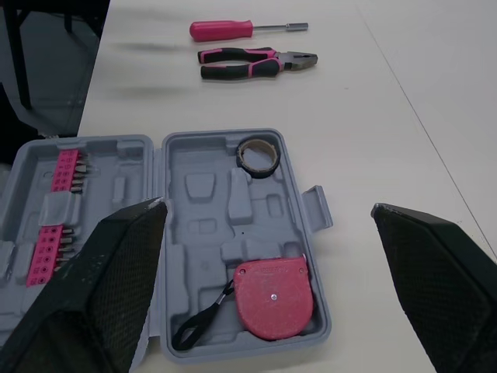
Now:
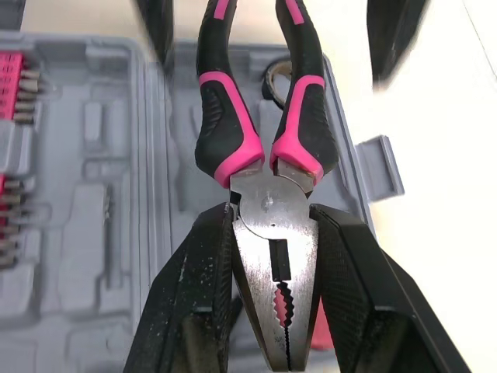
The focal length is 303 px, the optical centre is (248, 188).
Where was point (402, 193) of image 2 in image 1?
[331, 225]
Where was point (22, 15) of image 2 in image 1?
[80, 126]
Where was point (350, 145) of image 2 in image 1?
[297, 195]
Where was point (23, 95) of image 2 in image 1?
[77, 175]
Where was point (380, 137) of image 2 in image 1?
[315, 187]
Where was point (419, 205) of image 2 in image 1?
[363, 237]
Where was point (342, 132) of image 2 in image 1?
[291, 186]
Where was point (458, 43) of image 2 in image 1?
[396, 112]
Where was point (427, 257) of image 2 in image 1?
[369, 278]
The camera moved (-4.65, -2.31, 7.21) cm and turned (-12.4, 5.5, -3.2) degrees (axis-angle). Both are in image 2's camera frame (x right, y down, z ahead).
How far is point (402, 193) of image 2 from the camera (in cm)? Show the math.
Same point in image 1: (331, 225)
Lens distortion: small
Without the rotation = (331, 225) rotated by (12.4, -5.5, 3.2) degrees = (300, 163)
Shift in x = 300 − 402 = -102 px
Pixels from centre = 300 − 248 = 52 px
Depth = (focal length × move right − pixels from centre × move ahead) / shift = (303 × (-4.65) − 52 × 7.21) / (-102) = (-1408.95 − 374.92) / (-102) = -1783.87 / (-102) = 17.5 cm
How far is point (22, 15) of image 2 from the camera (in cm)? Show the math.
Same point in image 1: (80, 126)
Lens distortion: small
Without the rotation = (80, 126) rotated by (12.4, -5.5, 3.2) degrees = (30, 35)
Shift in y = 35 − 15 = 20 px
Pixels from centre = 35 − 188 = -153 px
Depth = (focal length × move down − pixels from centre × move ahead) / shift = (303 × (-2.31) − (-153) × 7.21) / 20 = (-699.93 − (-1103.13)) / 20 = 403.2 / 20 = 20.2 cm
